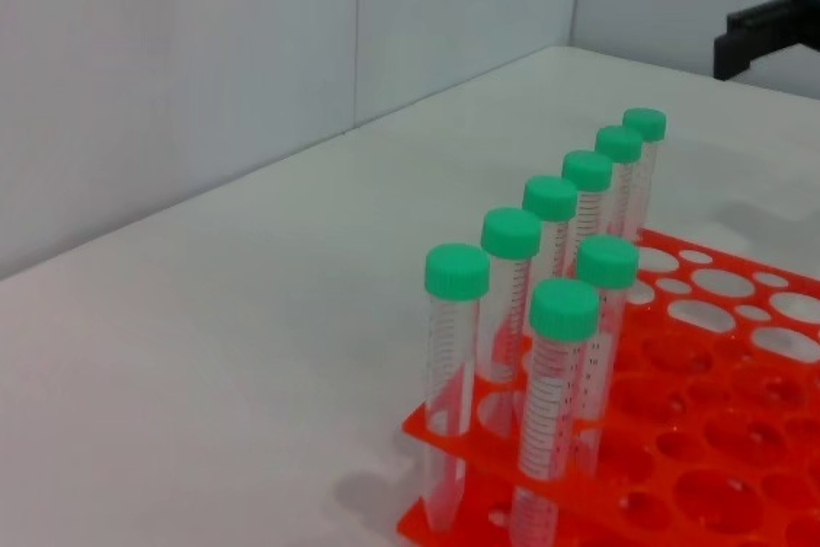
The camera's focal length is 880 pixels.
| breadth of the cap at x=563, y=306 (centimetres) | 2 |
